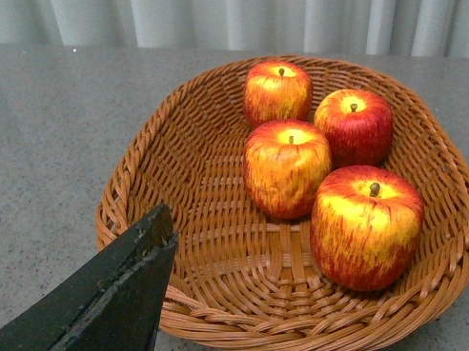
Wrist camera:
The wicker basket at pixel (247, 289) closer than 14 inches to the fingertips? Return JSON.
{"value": true}
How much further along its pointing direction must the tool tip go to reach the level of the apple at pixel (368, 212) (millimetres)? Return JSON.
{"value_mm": 74}
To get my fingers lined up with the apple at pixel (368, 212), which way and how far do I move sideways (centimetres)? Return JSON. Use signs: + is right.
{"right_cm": 3.1}
